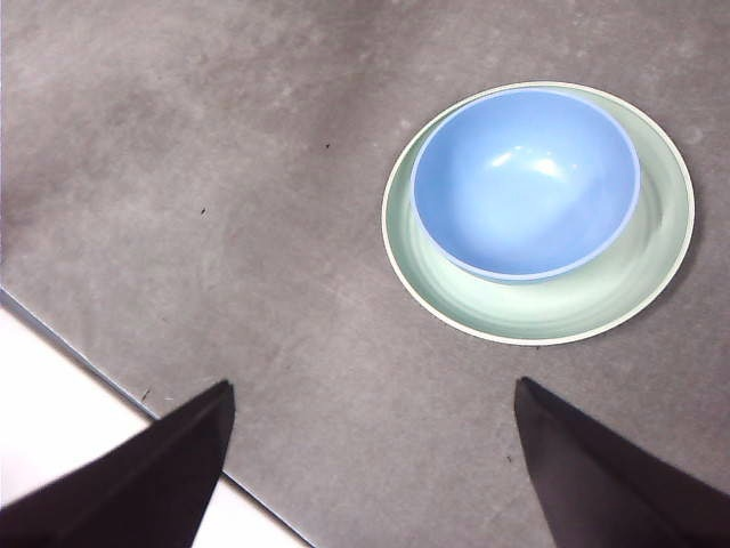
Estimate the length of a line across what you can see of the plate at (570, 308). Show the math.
Actual size ≈ 20.1 cm
Edges: (382, 214), (694, 214)
Size in pixels = 694 - 382 = 312 px
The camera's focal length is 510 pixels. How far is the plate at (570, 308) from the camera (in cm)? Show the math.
Distance = focal length * actual size / size in pixels = 510 * 20.1 / 312 = 32.9 cm
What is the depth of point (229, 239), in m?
0.429
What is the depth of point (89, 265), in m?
0.455
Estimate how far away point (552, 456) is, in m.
0.101
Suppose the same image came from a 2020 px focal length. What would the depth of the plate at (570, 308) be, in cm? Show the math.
Distance = focal length * actual size / size in pixels = 2020 * 20.1 / 312 = 130.1 cm
